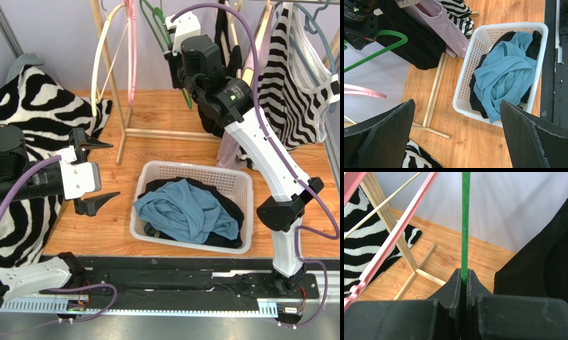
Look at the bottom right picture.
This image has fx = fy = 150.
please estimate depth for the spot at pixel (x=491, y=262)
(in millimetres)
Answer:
It's roughly 626 mm from the lens.
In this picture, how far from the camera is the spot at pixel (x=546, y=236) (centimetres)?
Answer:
The camera is 29.3 cm from the spot at pixel (x=546, y=236).
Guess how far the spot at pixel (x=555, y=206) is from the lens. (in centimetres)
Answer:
It's 40.5 cm away.
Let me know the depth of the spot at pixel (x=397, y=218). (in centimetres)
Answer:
Roughly 70.8 cm from the viewpoint.
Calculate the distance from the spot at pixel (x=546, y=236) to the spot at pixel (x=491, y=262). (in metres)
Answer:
~0.341 m
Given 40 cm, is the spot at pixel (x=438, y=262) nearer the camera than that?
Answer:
no
